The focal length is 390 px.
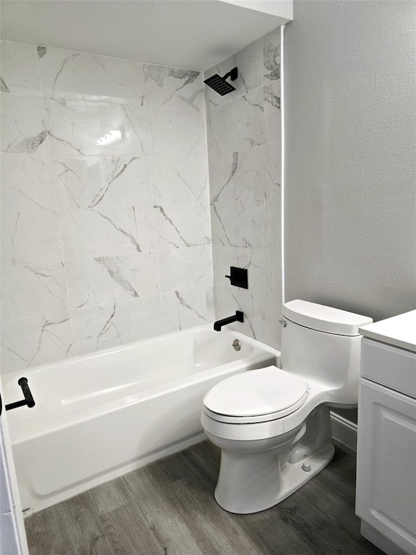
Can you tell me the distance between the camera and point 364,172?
5.63 ft

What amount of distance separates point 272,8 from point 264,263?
131 centimetres

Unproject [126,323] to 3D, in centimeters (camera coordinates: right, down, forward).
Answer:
(-54, 31, 256)

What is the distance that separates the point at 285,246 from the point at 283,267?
12 cm

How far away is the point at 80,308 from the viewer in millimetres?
2396

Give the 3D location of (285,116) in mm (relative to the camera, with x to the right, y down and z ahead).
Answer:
(415, -865, 2084)

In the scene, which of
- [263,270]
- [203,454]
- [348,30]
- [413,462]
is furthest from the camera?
[263,270]

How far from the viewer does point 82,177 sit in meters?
2.30

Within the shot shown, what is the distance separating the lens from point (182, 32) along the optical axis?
6.57ft

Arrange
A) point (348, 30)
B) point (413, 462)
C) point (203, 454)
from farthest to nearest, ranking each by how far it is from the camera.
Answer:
point (203, 454), point (348, 30), point (413, 462)

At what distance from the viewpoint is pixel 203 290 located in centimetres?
286

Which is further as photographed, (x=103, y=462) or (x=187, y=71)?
(x=187, y=71)

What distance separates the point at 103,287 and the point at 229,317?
2.74 ft

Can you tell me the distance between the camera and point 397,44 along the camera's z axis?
151 centimetres

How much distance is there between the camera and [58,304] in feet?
7.63

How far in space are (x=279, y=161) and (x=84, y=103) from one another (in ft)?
3.88

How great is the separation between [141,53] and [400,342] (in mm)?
2085

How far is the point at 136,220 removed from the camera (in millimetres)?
2506

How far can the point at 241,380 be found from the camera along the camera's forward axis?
70.0 inches

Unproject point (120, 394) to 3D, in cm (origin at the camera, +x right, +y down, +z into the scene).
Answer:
(-55, 73, 241)

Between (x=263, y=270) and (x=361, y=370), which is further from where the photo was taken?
(x=263, y=270)

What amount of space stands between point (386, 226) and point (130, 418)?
145cm

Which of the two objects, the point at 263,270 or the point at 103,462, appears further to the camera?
the point at 263,270
